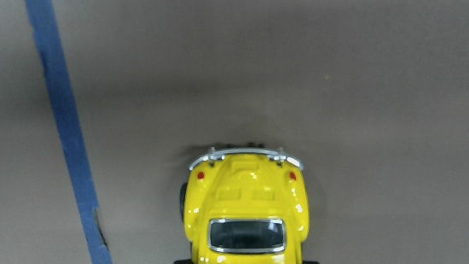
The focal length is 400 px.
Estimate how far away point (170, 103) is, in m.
0.153
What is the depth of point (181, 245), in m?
0.180
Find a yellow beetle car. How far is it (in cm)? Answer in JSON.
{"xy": [243, 199], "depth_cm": 13.9}
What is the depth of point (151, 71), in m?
0.149
